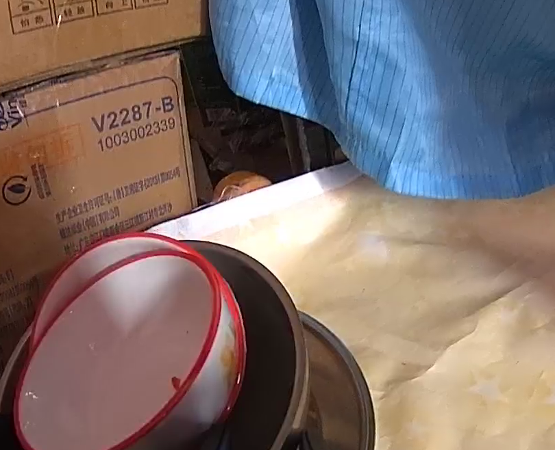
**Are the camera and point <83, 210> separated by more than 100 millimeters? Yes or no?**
Yes

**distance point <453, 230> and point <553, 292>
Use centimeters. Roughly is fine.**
Looks like 8 centimeters.

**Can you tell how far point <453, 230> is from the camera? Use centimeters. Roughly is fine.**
Roughly 31 centimeters.

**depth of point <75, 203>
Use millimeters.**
Its depth is about 265 millimeters.

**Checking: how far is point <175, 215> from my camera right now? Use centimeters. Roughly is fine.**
I'd estimate 31 centimeters.

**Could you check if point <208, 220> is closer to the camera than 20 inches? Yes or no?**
Yes

